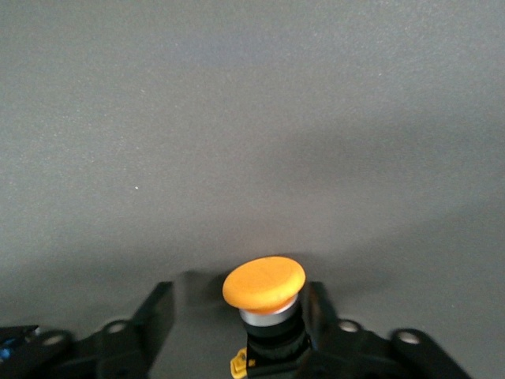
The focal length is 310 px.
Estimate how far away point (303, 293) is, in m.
0.16
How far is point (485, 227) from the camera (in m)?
0.16
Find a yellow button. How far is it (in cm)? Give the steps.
Pixel: (262, 286)
Opposite edges: (223, 285), (303, 285)
Apparent size = 303 − 223 = 80 px
True size ≈ 3.8 cm
Distance from the camera = focal length × true size ÷ apparent size = 310 × 3.8 ÷ 80 = 14.7 cm
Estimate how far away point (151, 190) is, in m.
0.16
